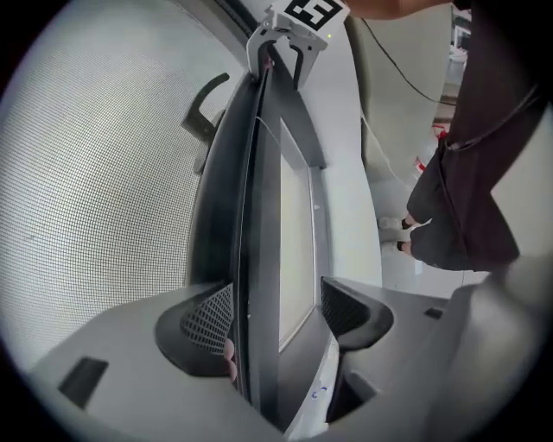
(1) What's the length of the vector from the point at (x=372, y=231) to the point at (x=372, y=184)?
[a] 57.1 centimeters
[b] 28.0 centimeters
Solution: [a] 57.1 centimeters
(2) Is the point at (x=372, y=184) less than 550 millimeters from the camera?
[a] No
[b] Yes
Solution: [a] No
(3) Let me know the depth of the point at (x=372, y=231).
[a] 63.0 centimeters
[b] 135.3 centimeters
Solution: [a] 63.0 centimeters
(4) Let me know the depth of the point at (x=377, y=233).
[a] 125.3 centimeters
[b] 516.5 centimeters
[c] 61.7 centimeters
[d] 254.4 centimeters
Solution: [c] 61.7 centimeters
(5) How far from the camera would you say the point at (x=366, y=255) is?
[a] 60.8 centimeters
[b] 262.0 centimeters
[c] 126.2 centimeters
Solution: [a] 60.8 centimeters
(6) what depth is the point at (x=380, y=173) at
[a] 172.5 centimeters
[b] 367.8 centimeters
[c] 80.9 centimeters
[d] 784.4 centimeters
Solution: [c] 80.9 centimeters
